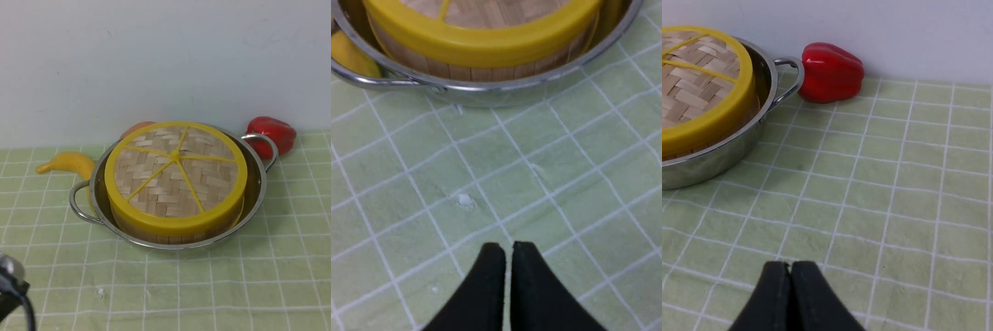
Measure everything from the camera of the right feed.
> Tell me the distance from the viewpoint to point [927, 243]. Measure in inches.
The camera is 18in from point [927, 243].
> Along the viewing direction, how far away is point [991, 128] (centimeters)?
It's roughly 58cm from the lens.
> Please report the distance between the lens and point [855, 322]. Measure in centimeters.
Its depth is about 8cm.
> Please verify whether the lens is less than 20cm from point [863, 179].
Nope
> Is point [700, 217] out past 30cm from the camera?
Yep
